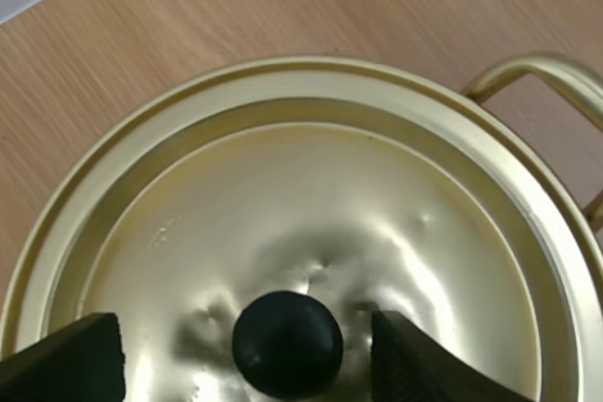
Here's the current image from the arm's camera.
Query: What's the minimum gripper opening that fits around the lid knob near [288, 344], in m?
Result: 0.026
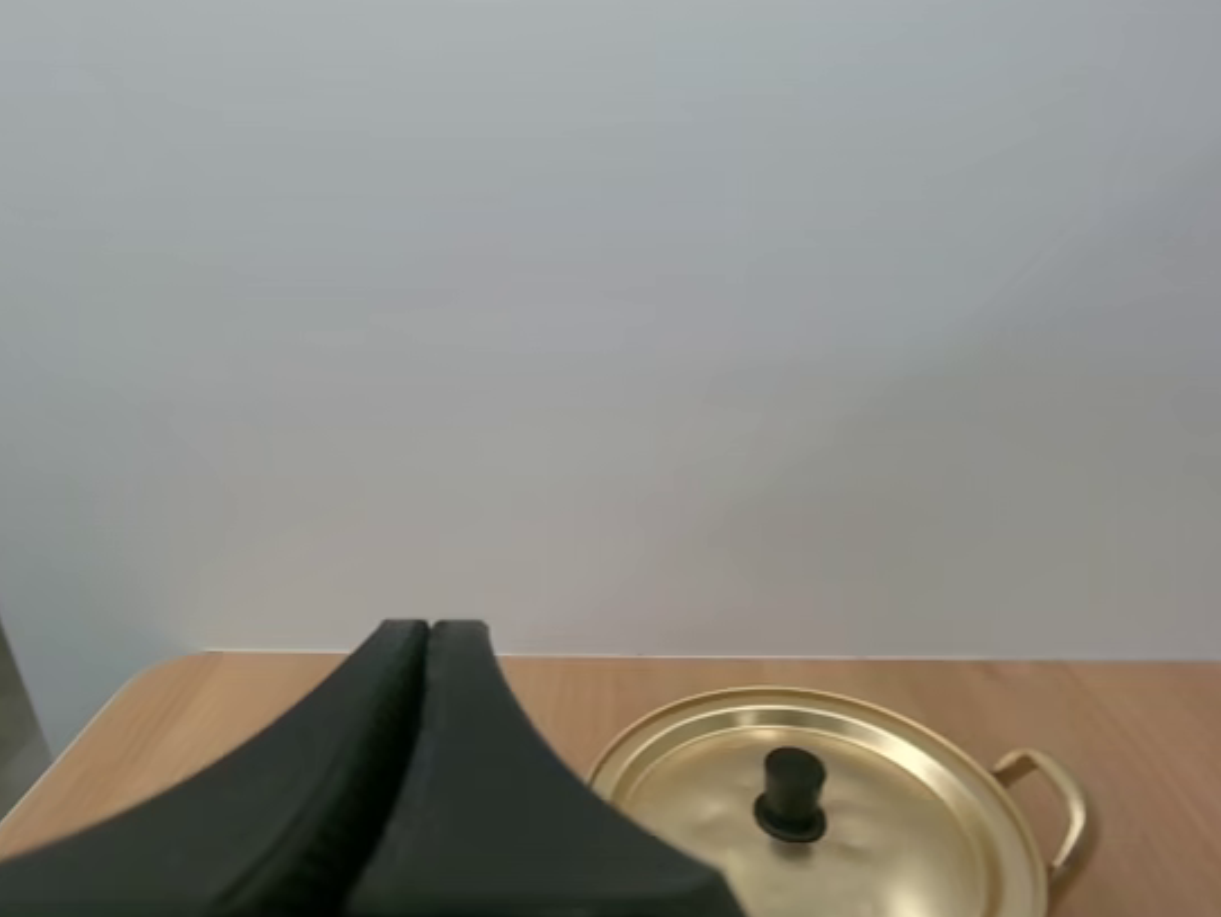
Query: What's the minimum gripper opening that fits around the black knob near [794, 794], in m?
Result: 0.024
